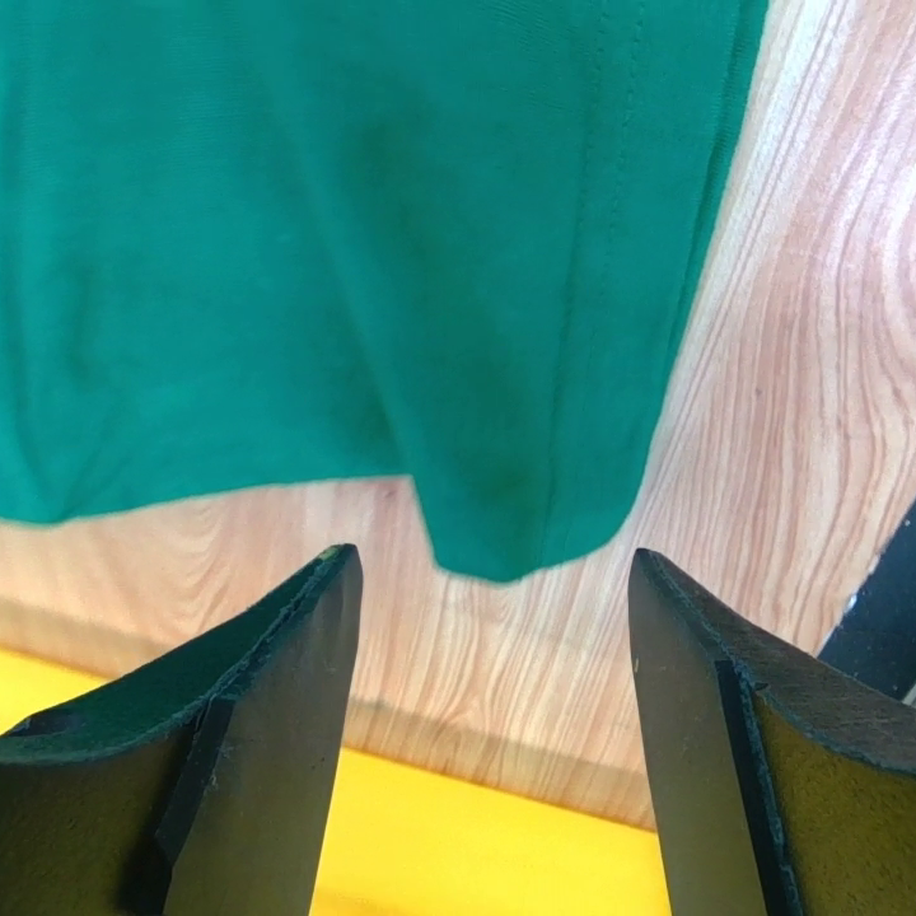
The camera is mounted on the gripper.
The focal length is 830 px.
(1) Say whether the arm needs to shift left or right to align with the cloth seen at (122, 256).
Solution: Pretty sure it's left.
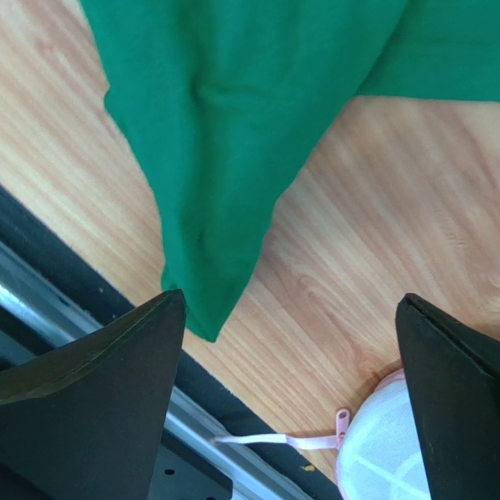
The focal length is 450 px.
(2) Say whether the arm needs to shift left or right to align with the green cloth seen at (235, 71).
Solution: Pretty sure it's left.
